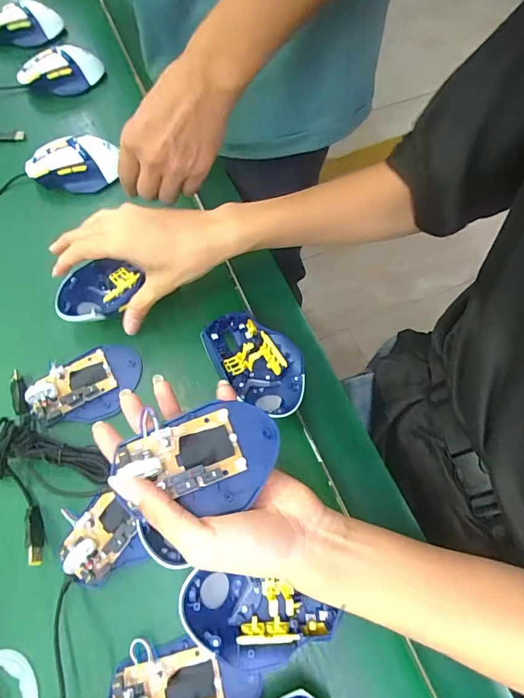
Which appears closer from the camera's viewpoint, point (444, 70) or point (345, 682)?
point (345, 682)

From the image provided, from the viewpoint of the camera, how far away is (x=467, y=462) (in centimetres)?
34.6

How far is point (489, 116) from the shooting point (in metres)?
0.271

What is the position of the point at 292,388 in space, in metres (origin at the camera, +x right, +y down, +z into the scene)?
(0.028, 0.037, 0.373)

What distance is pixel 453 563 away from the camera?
276 millimetres

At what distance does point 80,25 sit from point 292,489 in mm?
1032

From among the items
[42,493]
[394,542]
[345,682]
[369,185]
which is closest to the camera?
[394,542]

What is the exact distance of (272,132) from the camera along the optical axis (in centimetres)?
44.8

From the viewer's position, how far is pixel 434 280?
4.194ft

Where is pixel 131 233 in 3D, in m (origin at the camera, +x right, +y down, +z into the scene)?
(-0.111, -0.098, 0.334)

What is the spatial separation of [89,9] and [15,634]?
3.412 ft

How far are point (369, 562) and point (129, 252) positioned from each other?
296 millimetres

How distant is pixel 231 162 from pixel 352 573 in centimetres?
45.9

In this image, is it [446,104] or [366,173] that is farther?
[366,173]

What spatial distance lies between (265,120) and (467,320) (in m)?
0.294

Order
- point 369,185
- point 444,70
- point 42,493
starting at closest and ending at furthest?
point 42,493 → point 369,185 → point 444,70

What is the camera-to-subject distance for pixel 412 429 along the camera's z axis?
403 millimetres

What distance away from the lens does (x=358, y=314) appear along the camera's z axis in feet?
4.316

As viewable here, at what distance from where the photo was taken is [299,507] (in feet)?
0.866

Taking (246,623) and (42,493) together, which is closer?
(246,623)

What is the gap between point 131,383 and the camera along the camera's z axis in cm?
40.1

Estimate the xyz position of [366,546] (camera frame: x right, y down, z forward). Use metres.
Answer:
(0.067, 0.128, 0.260)

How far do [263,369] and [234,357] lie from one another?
0.031 metres
